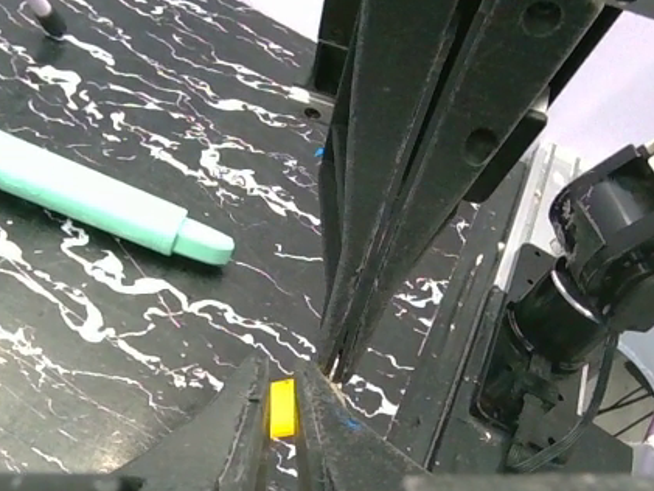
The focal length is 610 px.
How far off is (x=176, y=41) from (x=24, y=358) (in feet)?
1.202

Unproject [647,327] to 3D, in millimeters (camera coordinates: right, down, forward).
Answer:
(199, 51, 387)

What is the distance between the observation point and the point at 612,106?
0.636m

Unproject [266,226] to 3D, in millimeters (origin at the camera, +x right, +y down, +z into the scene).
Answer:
(-45, -14, 449)

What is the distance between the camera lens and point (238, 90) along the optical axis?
558 millimetres

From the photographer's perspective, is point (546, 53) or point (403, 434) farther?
point (403, 434)

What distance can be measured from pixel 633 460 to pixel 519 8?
381 millimetres

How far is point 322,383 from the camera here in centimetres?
12.1

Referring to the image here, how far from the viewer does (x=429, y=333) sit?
1.421 feet

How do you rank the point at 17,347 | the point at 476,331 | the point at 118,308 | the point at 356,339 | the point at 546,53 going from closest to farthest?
1. the point at 546,53
2. the point at 356,339
3. the point at 17,347
4. the point at 118,308
5. the point at 476,331

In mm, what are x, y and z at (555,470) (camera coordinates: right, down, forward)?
(146, 144, 387)

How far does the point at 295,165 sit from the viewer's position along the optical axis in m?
0.512

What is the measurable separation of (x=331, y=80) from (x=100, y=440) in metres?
0.212

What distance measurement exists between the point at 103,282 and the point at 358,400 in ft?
0.566

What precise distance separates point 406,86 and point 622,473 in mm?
362

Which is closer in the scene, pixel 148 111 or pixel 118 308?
pixel 118 308

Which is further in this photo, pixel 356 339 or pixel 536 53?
pixel 356 339

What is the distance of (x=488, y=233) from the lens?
21.45 inches

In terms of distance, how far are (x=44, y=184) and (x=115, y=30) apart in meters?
0.248

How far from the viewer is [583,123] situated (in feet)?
2.152

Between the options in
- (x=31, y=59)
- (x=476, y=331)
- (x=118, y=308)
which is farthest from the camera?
(x=31, y=59)

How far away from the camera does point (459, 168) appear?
0.162 meters

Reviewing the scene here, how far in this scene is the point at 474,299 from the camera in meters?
0.477
